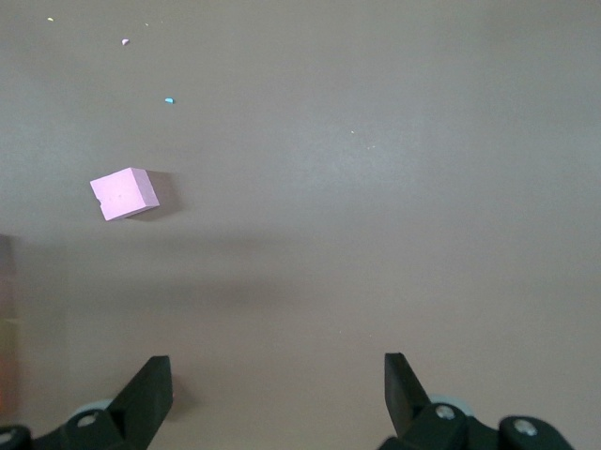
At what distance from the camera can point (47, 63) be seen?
0.55 m

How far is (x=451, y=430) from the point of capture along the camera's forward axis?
96 mm

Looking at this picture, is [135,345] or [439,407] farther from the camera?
[135,345]

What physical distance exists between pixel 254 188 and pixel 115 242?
0.778 feet

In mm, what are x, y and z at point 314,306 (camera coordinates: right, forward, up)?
(19, 599, -131)

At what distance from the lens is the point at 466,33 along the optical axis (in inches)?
22.15

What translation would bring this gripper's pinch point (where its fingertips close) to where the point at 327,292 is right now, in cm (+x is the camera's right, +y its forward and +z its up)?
(5.1, 43.4, -5.0)

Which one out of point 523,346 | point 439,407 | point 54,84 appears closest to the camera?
point 439,407

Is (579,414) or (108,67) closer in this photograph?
(108,67)

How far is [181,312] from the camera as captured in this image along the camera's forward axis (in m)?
0.59

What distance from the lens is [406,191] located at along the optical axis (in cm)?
58.5

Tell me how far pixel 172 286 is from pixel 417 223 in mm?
411

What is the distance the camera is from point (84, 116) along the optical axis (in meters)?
0.56

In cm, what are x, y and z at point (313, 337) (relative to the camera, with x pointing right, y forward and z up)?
(1.7, 60.5, -18.6)

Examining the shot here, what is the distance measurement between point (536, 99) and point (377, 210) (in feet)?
1.02

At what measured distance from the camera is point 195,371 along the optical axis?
604 mm

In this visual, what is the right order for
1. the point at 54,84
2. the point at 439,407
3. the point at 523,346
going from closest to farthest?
the point at 439,407
the point at 54,84
the point at 523,346

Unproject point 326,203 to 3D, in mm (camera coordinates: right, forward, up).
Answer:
(38, 583, 36)

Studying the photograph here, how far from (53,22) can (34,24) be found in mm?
29

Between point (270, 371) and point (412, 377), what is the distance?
1.727ft

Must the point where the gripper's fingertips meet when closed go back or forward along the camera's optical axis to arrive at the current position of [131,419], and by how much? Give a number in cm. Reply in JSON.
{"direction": "back", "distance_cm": 4.8}

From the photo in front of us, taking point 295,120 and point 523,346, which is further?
point 523,346

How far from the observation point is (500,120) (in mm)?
578

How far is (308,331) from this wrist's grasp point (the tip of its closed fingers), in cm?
45.5

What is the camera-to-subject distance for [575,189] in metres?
0.59

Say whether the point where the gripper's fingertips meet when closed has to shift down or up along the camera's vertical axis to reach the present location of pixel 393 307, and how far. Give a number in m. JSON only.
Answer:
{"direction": "down", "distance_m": 0.076}

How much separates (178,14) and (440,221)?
1.710ft
